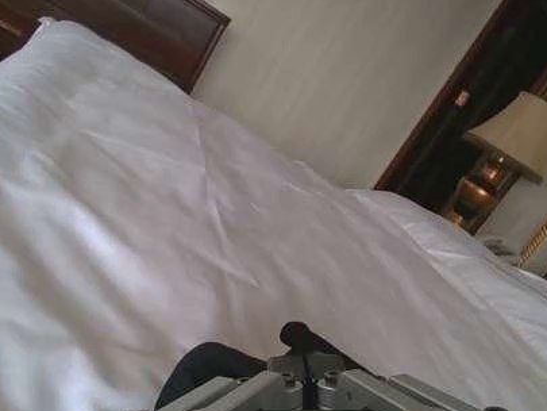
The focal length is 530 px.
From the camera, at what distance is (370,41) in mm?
3536

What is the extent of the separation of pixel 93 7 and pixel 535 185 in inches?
92.26

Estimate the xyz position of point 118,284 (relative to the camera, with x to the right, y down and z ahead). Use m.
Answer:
(-0.118, 0.061, 0.403)

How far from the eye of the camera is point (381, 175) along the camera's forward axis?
3.899 meters

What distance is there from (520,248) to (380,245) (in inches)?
70.27

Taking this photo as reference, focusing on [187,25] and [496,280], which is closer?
[496,280]

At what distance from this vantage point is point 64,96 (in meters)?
0.802

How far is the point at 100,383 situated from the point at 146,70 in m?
1.122

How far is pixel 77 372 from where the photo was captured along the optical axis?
0.283 metres

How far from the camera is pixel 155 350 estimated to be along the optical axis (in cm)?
35.4

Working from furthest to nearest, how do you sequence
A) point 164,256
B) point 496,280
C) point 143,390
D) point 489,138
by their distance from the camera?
point 489,138, point 496,280, point 164,256, point 143,390

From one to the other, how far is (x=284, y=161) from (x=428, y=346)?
2.407 feet

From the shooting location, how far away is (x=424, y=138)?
3.746 m

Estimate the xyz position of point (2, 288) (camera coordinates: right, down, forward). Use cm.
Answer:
(-16.4, 5.0, 31.8)

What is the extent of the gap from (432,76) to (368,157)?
0.695 metres

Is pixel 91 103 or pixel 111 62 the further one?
pixel 111 62

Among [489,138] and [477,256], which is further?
[489,138]

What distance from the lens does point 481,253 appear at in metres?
1.521

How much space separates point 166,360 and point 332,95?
3.398 m

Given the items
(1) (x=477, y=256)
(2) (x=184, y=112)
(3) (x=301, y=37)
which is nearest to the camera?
(2) (x=184, y=112)

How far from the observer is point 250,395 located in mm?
156

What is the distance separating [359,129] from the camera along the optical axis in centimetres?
374.1

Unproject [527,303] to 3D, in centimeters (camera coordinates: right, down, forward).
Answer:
(56.9, 22.0, 117.9)
